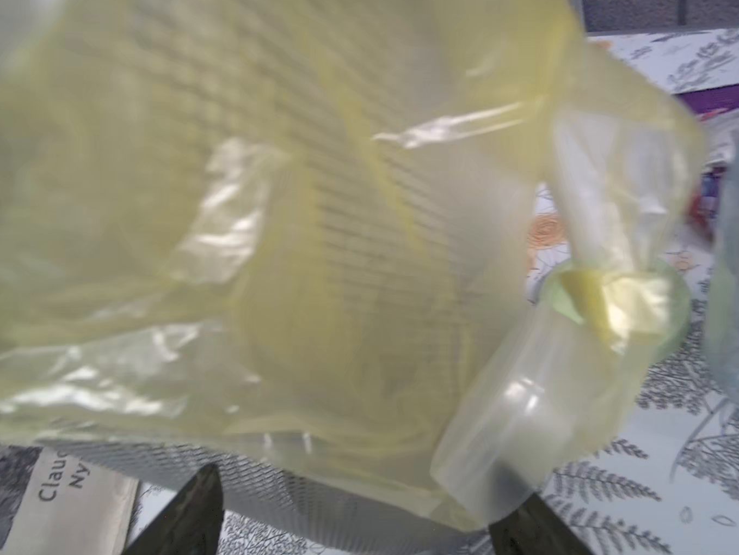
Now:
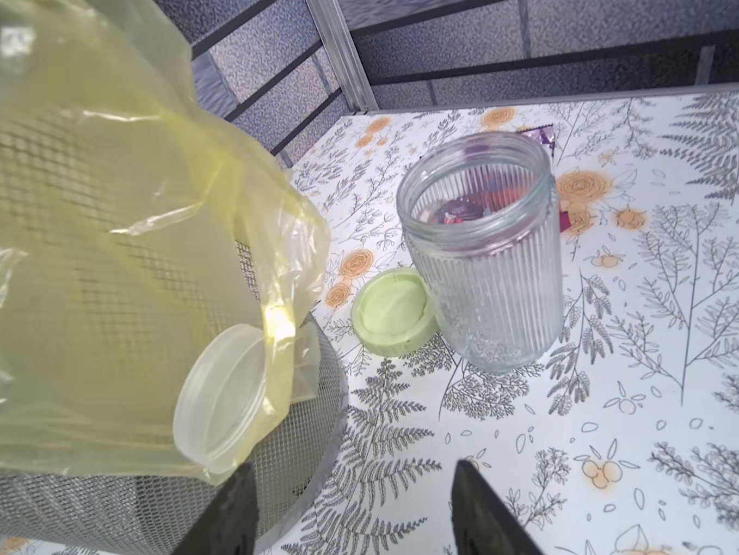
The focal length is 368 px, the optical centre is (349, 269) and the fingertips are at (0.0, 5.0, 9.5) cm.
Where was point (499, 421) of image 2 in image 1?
out of view
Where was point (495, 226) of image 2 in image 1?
out of view
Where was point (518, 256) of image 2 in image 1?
out of view
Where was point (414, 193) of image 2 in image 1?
out of view
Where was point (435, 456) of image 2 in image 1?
[660, 532]
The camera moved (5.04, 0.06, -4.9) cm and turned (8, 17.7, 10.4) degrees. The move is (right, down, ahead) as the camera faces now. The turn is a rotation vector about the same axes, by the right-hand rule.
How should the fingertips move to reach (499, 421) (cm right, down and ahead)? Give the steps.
Same point in image 1: out of view, so can't triangulate
Depth ≈ 23.5 cm
Right of the camera ≈ 9.6 cm
Down from the camera ≈ 9.1 cm
From the fingertips = (right, down, depth) - fingertips = (9.6, 9.1, 23.5) - (0.0, 5.0, 9.5) = (9.6, 4.1, 14.0) cm
Would closing now pinch that exact spot? no
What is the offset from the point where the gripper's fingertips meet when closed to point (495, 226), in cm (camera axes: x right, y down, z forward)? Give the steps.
Same point in image 1: out of view, so can't triangulate
Depth ≈ 16.8 cm
Right of the camera ≈ 6.7 cm
Down from the camera ≈ -1.8 cm
From the fingertips = (right, down, depth) - fingertips = (6.7, -1.8, 16.8) - (0.0, 5.0, 9.5) = (6.7, -6.8, 7.3) cm
Would closing now pinch that exact spot? no
